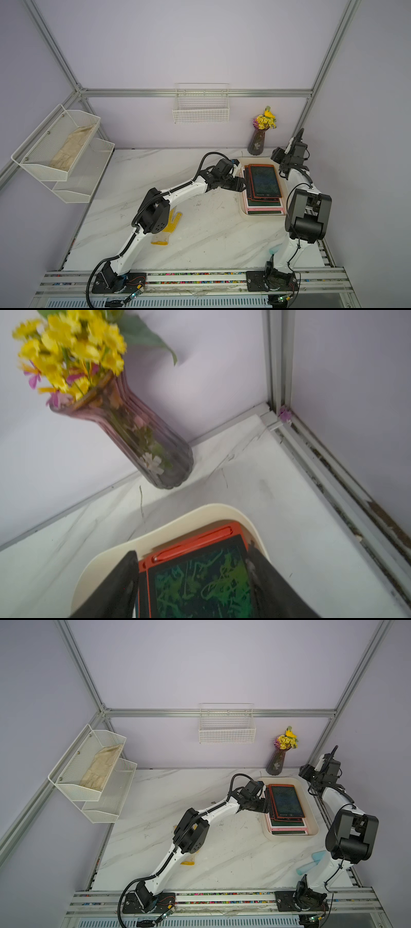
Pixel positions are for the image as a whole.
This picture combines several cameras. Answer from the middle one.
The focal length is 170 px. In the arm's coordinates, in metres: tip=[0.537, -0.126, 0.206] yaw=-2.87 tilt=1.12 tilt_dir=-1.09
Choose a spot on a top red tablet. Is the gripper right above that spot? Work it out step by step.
Top red tablet: pixel (200, 582)
Spot straight below the gripper: (239, 577)
Error right in the picture: about -0.051 m
Error up in the picture: about -0.004 m
Picture right, in the arm's axes = (cos(yaw), sin(yaw)) = (cos(-2.87), sin(-2.87)) = (-0.963, -0.268)
Picture up, in the arm's axes = (-sin(yaw), cos(yaw)) = (0.268, -0.963)
Move = error right * picture right + error up * picture up = -0.051 * (-0.963, -0.268) + (-0.004) * (0.268, -0.963) = (0.048, 0.018) m
New position = tip + move = (0.537, -0.126) + (0.048, 0.018) = (0.585, -0.108) m
Distance to move = sqrt(0.048^2 + 0.018^2) = 0.051 m
Lined up (within 0.02 m)? 0.051 >= 0.02, so no
